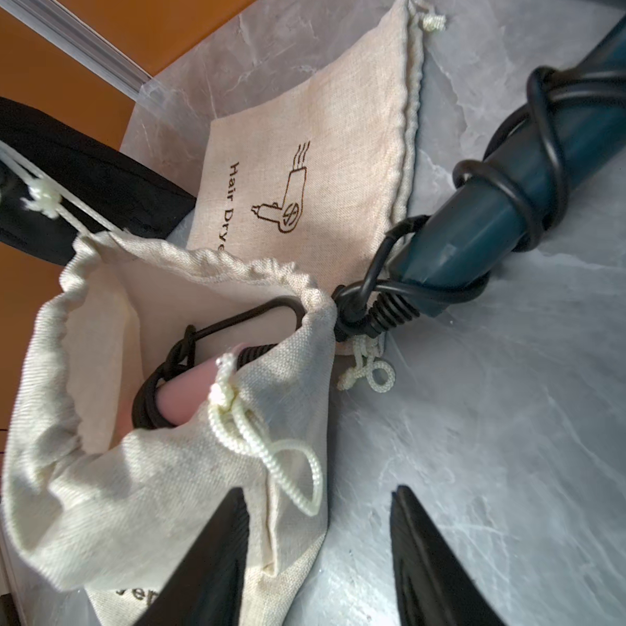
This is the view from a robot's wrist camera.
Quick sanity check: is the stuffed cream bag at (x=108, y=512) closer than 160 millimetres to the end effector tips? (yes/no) Yes.
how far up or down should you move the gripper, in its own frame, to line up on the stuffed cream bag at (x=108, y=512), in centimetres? down by 2.4
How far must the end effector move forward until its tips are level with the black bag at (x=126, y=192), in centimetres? 29.6
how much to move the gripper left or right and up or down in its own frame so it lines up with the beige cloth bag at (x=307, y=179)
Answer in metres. left by 0.011; up by 0.049
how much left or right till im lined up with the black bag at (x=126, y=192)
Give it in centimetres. left by 19.5
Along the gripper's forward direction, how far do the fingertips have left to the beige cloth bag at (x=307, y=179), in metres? 0.216
